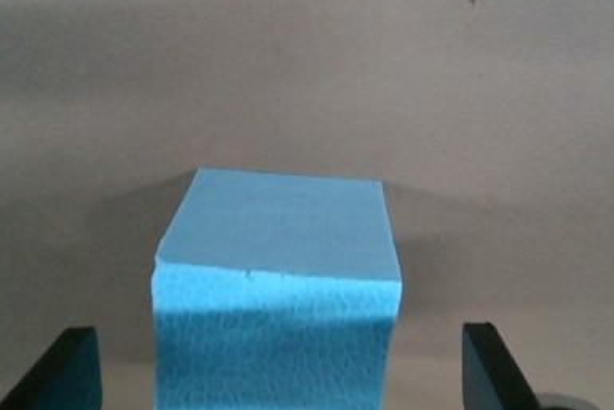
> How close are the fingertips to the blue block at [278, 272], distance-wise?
Distance is 4.0 centimeters.
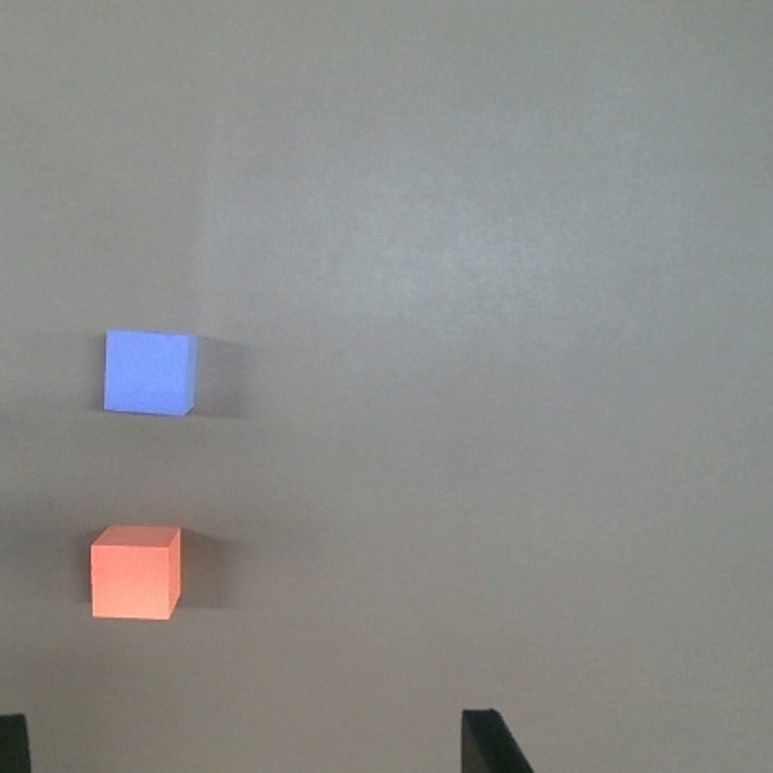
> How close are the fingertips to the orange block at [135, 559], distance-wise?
Distance is 43.4 centimeters.
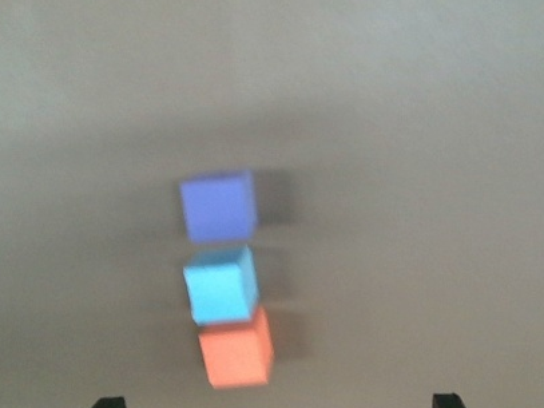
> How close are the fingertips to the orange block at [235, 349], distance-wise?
Distance is 41.4 centimeters.
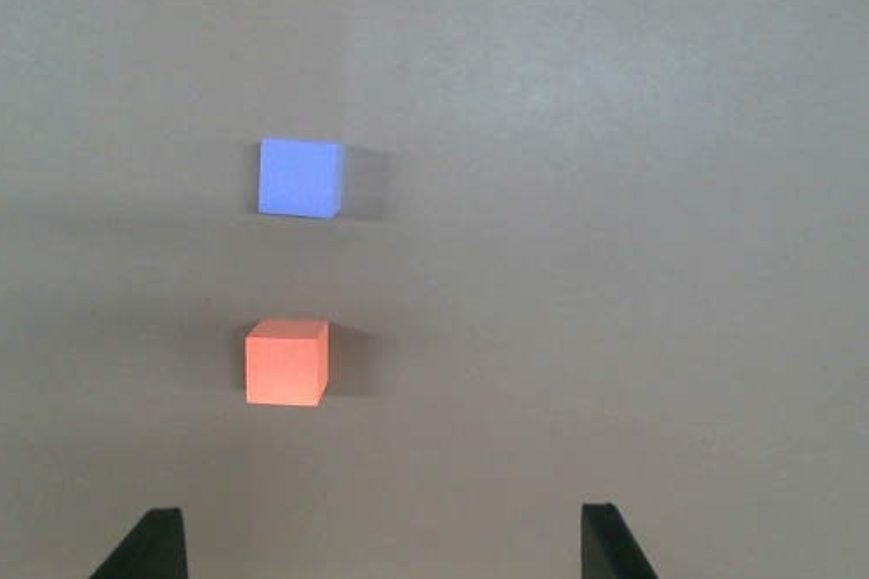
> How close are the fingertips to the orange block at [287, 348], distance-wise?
Distance is 42.9 centimeters.
